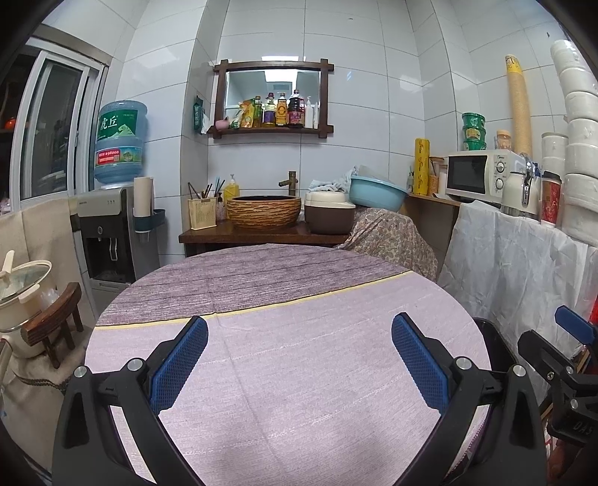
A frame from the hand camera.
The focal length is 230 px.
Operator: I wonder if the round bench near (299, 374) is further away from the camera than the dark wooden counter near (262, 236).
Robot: no
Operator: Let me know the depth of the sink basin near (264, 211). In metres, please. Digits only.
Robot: 1.010
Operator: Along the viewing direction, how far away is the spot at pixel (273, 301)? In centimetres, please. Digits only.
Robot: 45.1
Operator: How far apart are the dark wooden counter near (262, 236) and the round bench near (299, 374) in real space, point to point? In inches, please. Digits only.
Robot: 30.8
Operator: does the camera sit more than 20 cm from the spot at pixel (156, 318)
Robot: yes
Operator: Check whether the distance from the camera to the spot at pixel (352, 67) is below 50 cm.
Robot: no
